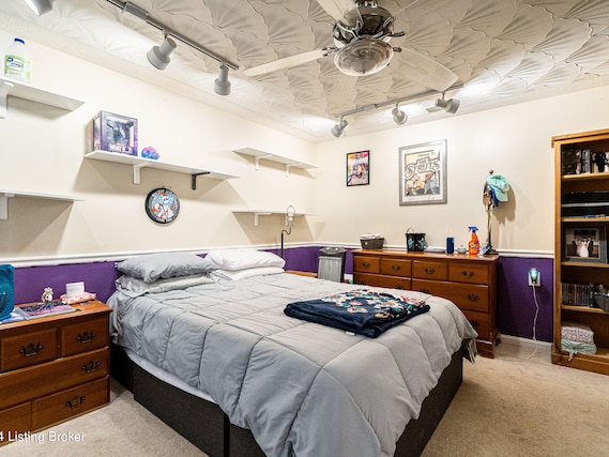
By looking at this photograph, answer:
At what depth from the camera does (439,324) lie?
1970 millimetres

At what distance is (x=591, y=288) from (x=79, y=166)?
466 cm

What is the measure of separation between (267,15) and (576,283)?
3732 millimetres

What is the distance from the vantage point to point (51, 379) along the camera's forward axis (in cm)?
195

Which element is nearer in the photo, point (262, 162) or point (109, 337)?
point (109, 337)

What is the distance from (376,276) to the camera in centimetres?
373

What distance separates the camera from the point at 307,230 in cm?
485

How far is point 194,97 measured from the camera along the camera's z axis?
328cm

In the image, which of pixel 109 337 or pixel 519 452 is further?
pixel 109 337

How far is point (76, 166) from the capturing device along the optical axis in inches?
98.5

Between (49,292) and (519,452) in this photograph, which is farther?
(49,292)

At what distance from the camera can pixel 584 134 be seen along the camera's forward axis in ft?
8.93

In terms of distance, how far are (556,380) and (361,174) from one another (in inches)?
123

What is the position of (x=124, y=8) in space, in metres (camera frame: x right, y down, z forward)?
(-1.08, -1.33, 1.86)

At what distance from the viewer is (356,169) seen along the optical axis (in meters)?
4.55

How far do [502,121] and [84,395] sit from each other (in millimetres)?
4614

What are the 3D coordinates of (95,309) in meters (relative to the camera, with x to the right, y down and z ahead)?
(-1.46, 0.57, 2.16)

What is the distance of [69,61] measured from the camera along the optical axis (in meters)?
2.44

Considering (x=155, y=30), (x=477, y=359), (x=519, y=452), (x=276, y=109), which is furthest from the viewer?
(x=276, y=109)

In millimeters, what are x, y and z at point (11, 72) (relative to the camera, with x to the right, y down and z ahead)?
(-1952, -1041, 2056)

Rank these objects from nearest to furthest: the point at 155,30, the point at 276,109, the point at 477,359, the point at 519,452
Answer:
the point at 519,452
the point at 155,30
the point at 477,359
the point at 276,109

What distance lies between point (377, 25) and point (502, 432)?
2.56m

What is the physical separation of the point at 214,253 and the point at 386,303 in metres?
1.94
